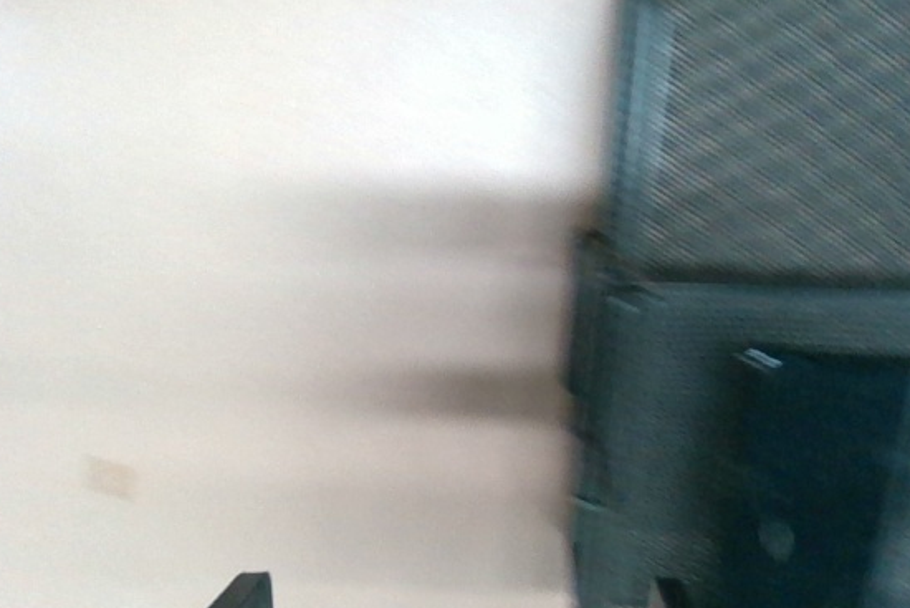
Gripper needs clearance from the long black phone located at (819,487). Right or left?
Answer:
Left.
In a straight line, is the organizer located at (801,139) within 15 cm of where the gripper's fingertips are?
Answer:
Nope.
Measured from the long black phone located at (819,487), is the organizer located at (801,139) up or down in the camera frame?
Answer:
Up.
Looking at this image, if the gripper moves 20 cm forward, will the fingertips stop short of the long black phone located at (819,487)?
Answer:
Nope.
